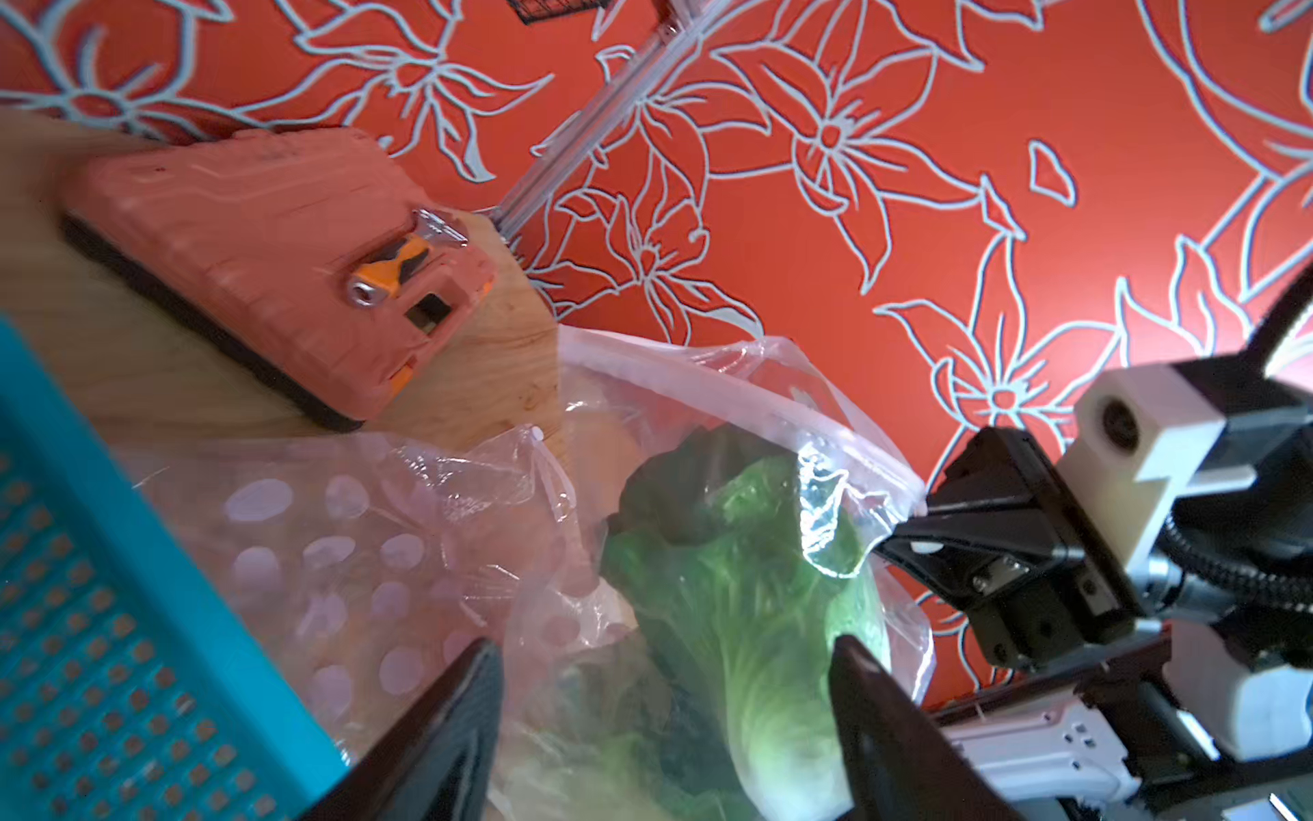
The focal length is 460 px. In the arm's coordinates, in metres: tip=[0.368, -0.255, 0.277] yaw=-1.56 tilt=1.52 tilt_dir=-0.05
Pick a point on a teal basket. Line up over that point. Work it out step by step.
Teal basket: at (152, 720)
Going straight down, the gripper lands: below the image
Offset right in the image: about -0.062 m
Offset up in the image: about 0.023 m
Image right, in the arm's axes = (cos(yaw), sin(yaw)) = (cos(-1.56), sin(-1.56)) = (0.011, -1.000)
Image up, in the arm's axes = (-sin(yaw), cos(yaw)) = (1.000, 0.011)
Move = offset right * image right + offset up * image up = -0.062 * (0.011, -1.000) + 0.023 * (1.000, 0.011) = (0.022, 0.062) m
Goal = tip + move = (0.368, -0.255) + (0.022, 0.062) = (0.390, -0.193) m
Distance to move = sqrt(0.022^2 + 0.062^2) = 0.066 m
Already lined up (within 0.02 m)? 0.066 >= 0.02, so no
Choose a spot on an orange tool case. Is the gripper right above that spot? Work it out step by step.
Orange tool case: at (257, 229)
Going straight down, the gripper lands: below the image
Offset right in the image: about -0.201 m
Offset up in the image: about 0.261 m
Image right, in the arm's axes = (cos(yaw), sin(yaw)) = (cos(-1.56), sin(-1.56)) = (0.011, -1.000)
Image up, in the arm's axes = (-sin(yaw), cos(yaw)) = (1.000, 0.011)
Move = offset right * image right + offset up * image up = -0.201 * (0.011, -1.000) + 0.261 * (1.000, 0.011) = (0.259, 0.204) m
Goal = tip + move = (0.368, -0.255) + (0.259, 0.204) = (0.627, -0.051) m
Distance to move = sqrt(0.259^2 + 0.204^2) = 0.330 m
Lined up (within 0.02 m)? 0.330 >= 0.02, so no
